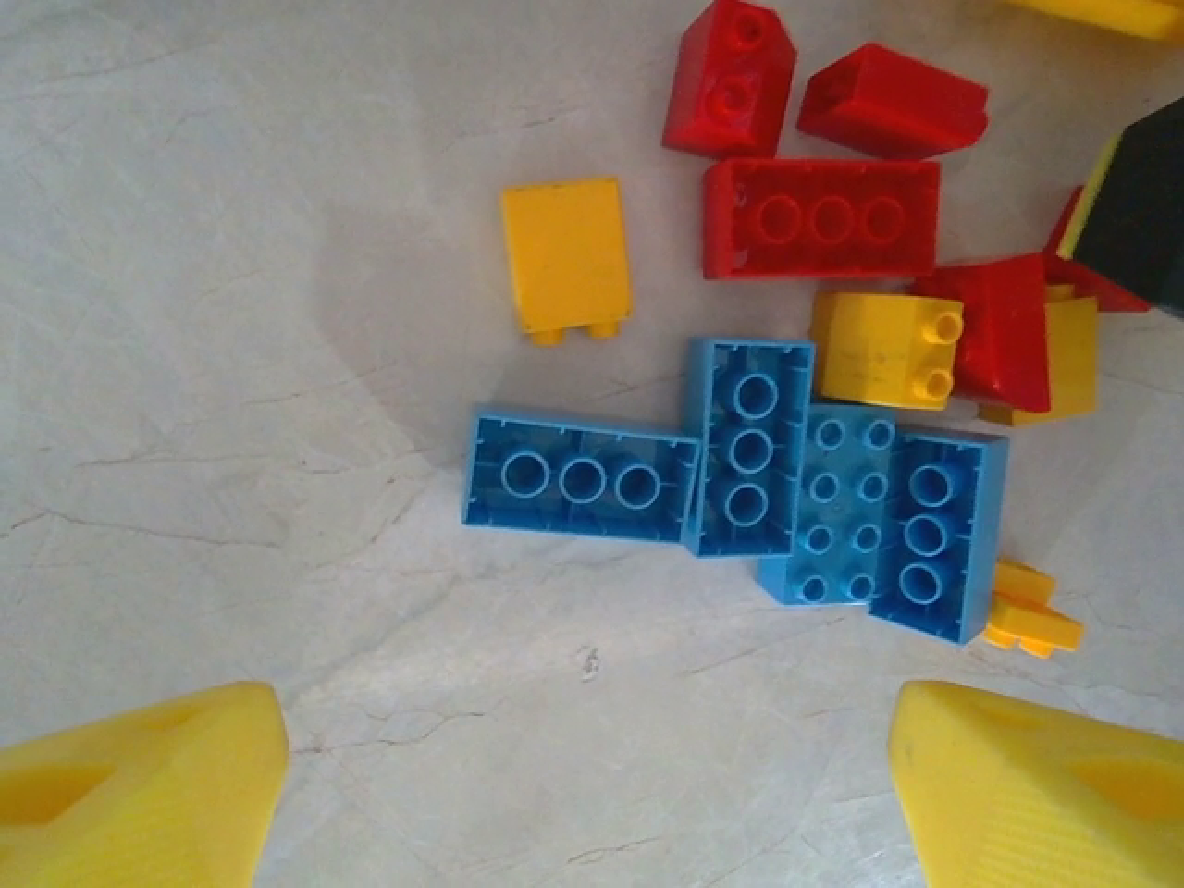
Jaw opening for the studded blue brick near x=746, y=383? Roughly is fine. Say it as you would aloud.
three centimetres
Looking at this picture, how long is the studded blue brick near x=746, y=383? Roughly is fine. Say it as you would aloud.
six centimetres
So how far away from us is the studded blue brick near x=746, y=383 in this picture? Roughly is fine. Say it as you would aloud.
twenty-one centimetres
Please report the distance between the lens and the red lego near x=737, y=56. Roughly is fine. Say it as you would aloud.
eighteen centimetres
